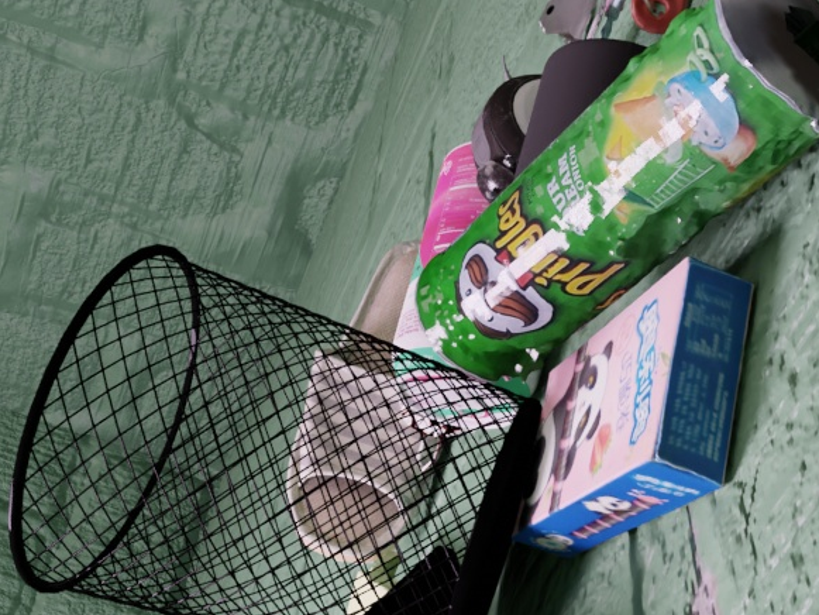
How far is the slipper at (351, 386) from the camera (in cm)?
96.5
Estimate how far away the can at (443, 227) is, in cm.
78.3
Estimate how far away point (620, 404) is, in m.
0.53
